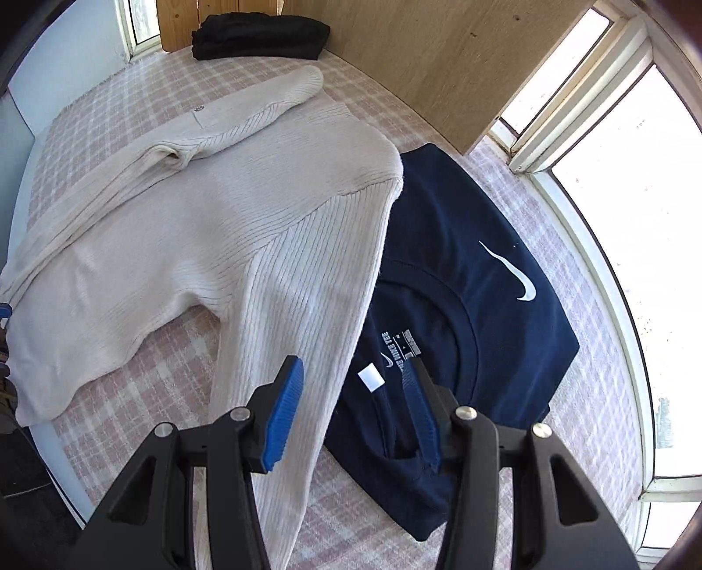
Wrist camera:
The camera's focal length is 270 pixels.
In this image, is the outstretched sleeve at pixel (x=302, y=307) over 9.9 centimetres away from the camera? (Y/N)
Y.
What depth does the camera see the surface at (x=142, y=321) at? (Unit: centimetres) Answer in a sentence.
The distance between the lens and the surface at (x=142, y=321) is 16.0 centimetres.
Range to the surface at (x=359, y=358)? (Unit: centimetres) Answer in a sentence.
Looking through the camera, the surface at (x=359, y=358) is about 17.9 centimetres away.
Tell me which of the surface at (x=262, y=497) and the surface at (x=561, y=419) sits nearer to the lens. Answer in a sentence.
The surface at (x=262, y=497) and the surface at (x=561, y=419) differ in depth, and the closer of them is the surface at (x=262, y=497).
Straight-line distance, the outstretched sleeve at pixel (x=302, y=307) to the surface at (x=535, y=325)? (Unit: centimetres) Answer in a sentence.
Taking depth into account, the outstretched sleeve at pixel (x=302, y=307) and the surface at (x=535, y=325) are 20.9 centimetres apart.
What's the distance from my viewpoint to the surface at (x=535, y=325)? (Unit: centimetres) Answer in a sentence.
From the lens, the surface at (x=535, y=325) is about 20.9 centimetres away.
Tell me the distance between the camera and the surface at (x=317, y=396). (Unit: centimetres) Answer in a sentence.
The camera's distance to the surface at (x=317, y=396) comes out to 16.6 centimetres.
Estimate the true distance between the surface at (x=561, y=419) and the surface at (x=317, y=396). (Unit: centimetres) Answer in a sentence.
Measured point to point, the surface at (x=561, y=419) and the surface at (x=317, y=396) are 27.8 centimetres apart.
